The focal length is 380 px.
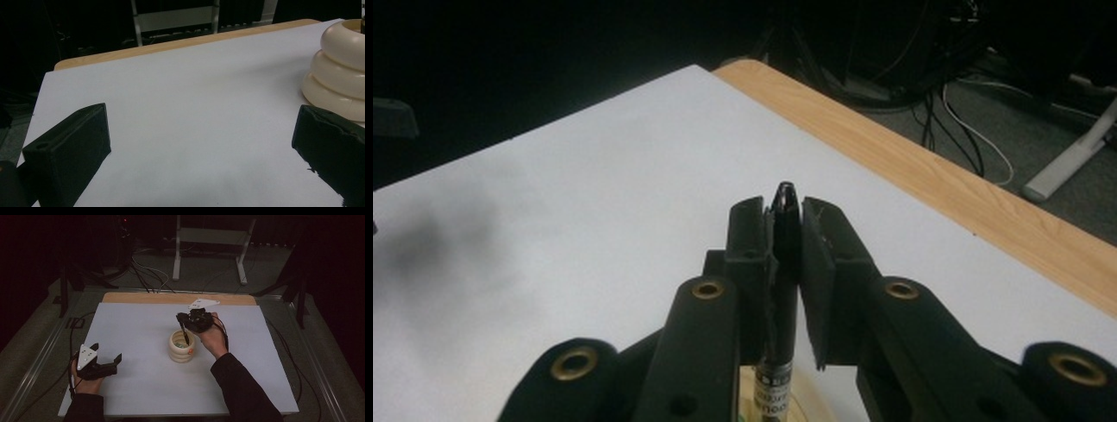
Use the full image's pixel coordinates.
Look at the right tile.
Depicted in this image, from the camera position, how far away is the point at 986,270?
29.2 centimetres

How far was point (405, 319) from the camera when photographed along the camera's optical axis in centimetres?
27.4

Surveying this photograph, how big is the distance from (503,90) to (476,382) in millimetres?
739

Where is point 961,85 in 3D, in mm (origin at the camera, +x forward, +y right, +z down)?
(1637, 939, -540)

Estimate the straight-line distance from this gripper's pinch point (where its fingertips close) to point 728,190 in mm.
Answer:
245

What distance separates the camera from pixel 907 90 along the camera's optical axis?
4.929ft

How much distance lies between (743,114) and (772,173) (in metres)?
0.107

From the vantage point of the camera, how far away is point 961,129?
1436 millimetres

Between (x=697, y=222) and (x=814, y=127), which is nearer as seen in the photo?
(x=697, y=222)

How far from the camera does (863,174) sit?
36.6cm

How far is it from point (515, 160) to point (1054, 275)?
50.9 centimetres

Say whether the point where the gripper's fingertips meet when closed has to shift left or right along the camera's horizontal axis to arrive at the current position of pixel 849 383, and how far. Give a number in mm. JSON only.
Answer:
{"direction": "right", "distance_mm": 57}

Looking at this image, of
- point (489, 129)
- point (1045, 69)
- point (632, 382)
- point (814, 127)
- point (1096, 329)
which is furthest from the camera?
point (1045, 69)

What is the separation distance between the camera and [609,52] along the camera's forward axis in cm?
95.5

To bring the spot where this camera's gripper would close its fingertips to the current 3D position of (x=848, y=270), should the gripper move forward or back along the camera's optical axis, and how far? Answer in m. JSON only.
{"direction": "back", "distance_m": 0.039}

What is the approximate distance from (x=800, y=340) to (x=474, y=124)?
831mm

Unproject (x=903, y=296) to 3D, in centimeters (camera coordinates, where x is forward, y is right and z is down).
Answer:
(6.8, 2.9, 1.5)

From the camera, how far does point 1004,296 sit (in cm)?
27.6

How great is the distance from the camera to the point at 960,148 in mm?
1359

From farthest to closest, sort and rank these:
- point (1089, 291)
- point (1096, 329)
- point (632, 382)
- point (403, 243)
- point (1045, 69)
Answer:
point (1045, 69) > point (403, 243) > point (1089, 291) > point (1096, 329) > point (632, 382)

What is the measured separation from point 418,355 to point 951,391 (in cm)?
33.0

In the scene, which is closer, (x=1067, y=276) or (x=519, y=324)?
(x=519, y=324)

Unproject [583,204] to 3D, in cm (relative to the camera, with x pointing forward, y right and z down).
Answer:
(34.8, -14.6, -0.5)

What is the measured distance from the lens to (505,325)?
26.9 cm

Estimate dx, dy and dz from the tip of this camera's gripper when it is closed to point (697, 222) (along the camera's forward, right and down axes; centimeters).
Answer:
(21.8, -5.0, 0.4)

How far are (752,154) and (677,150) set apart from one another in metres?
0.079

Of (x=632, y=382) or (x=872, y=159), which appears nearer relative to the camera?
(x=632, y=382)
